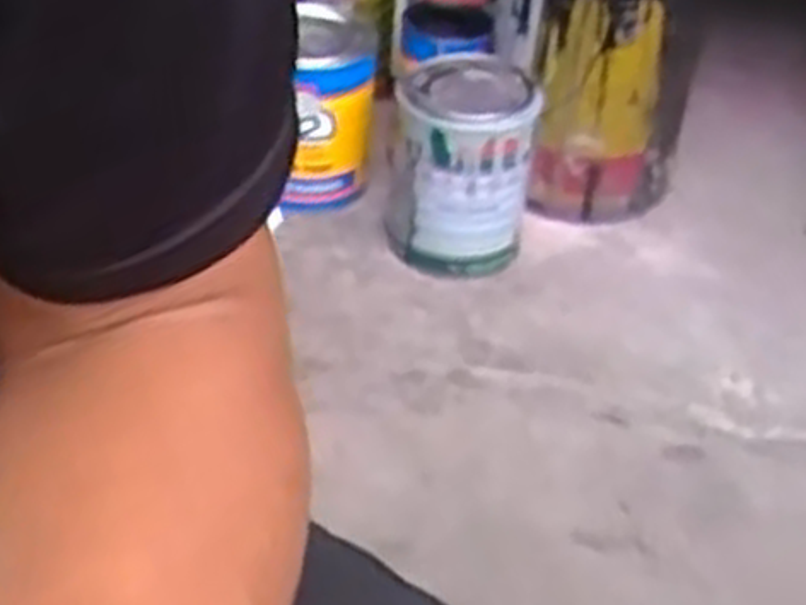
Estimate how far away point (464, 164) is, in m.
0.98
